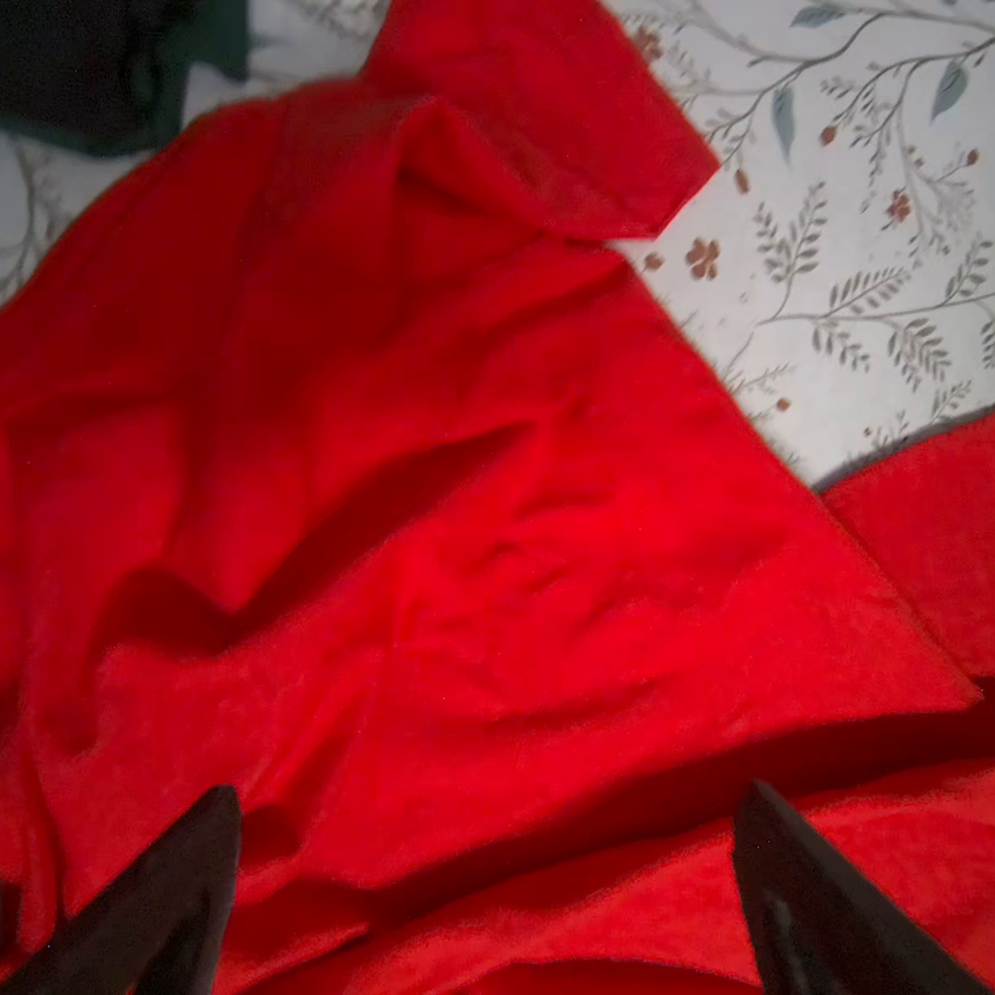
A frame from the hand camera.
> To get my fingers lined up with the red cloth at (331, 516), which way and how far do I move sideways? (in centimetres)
Left: 4.9 centimeters.
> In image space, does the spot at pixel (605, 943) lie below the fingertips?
Yes.
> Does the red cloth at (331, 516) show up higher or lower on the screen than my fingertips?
Higher.
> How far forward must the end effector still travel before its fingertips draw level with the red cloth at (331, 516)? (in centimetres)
About 10.3 centimeters.
